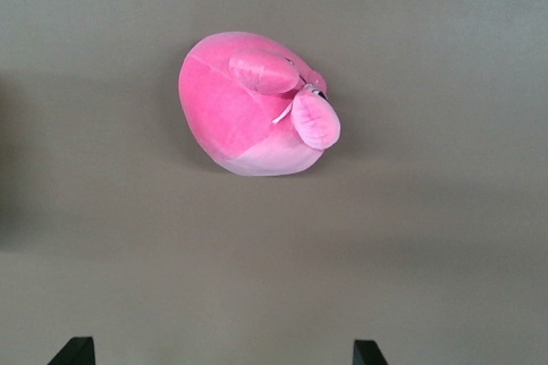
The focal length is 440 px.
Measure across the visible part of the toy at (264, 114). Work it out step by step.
Physical size ≈ 18.3 cm
Edge pixels: (195, 45), (313, 163)
Size in pixels = √((313 - 195)² + (163 - 45)²) = 167 px
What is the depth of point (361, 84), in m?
0.567
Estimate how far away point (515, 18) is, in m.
0.542
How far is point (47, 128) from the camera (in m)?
0.587
